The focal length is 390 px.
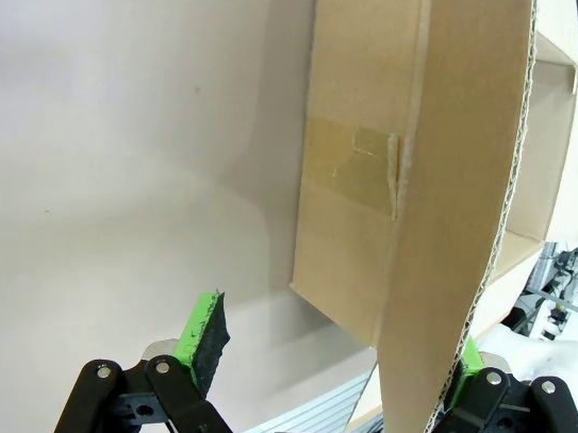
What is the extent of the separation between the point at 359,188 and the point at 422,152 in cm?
6.3

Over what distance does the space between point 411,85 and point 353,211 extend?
9.2 cm

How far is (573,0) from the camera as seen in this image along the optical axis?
325 millimetres

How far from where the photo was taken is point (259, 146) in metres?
0.27

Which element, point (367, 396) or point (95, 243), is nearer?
point (95, 243)

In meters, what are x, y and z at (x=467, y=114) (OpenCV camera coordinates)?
(0.071, -0.041, 0.139)

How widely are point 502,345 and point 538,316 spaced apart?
112.5cm

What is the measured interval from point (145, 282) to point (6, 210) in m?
0.11

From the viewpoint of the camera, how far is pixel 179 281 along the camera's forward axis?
271 millimetres

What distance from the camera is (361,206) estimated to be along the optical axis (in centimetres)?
24.6

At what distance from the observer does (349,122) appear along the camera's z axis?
243 millimetres

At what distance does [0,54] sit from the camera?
0.15 metres

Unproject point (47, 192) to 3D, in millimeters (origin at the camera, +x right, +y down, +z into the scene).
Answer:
(-143, -14, 197)

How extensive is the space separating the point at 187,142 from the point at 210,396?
0.758 feet

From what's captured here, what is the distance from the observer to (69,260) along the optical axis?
217 millimetres

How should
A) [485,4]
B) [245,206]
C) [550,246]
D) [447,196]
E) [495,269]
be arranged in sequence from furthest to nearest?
[550,246], [495,269], [245,206], [447,196], [485,4]

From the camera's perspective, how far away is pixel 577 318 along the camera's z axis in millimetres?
1428

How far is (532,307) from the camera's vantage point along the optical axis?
1.70m

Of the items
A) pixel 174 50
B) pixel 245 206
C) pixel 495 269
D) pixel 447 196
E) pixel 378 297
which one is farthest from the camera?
pixel 495 269

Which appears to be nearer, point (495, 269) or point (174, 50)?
point (174, 50)

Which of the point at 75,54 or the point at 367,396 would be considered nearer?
the point at 75,54

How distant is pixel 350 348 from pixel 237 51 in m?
0.34

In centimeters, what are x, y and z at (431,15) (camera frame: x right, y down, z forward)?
(7.2, -10.3, 16.9)
